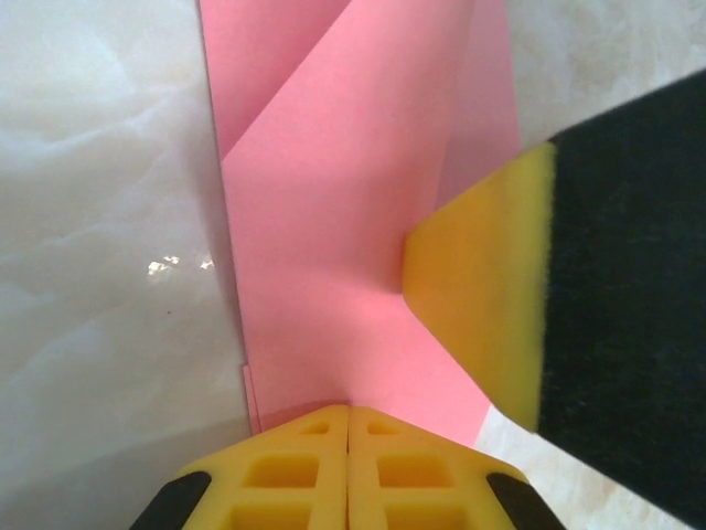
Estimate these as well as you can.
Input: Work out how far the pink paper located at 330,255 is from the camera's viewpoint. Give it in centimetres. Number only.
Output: 9.3
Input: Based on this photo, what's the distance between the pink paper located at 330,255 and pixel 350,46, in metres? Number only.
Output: 0.047
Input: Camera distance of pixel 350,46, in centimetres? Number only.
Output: 9.7
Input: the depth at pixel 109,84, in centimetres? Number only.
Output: 7.2
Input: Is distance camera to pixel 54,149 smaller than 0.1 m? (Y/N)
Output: Y.
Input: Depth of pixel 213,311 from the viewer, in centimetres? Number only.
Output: 8.1
